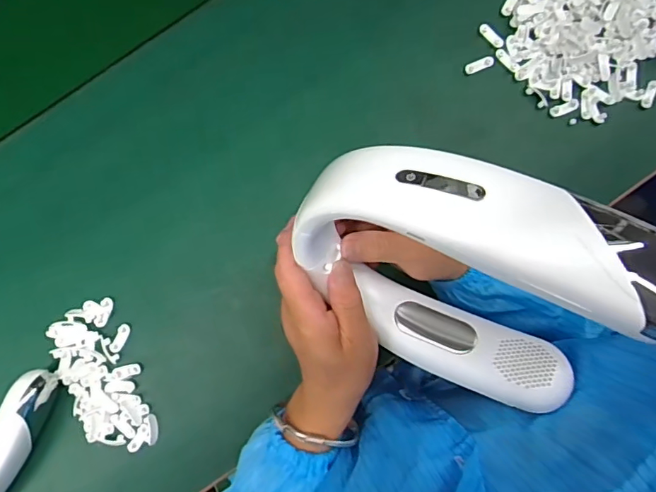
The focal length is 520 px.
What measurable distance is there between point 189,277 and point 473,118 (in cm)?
32.6

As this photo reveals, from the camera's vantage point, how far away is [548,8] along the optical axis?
1.716 feet

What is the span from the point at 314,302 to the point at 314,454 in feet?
0.401

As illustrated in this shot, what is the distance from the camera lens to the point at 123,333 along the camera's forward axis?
1.638ft

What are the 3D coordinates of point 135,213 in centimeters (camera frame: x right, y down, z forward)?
(-19.0, -3.2, 50.4)

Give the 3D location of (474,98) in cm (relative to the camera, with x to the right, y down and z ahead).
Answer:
(14.8, -15.0, 52.9)

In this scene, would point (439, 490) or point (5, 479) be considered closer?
point (439, 490)

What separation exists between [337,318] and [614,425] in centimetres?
17.4

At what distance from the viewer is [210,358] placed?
49.5 cm

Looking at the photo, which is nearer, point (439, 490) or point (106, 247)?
point (439, 490)

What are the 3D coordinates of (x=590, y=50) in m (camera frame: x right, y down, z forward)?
(0.262, -0.195, 0.523)

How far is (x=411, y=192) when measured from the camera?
0.244 meters

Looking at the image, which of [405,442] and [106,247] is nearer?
[405,442]

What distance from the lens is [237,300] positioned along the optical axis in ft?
1.622

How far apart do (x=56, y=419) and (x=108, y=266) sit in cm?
15.4

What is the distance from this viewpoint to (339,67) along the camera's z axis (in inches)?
21.99

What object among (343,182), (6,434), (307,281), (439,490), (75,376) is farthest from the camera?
(75,376)

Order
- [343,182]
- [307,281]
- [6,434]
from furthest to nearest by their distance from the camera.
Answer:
[6,434] > [307,281] > [343,182]

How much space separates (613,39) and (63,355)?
633mm

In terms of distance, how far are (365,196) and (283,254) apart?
0.108 metres

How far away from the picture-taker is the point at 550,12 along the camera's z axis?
522 mm

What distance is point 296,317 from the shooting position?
35.0cm

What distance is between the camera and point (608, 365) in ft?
1.080
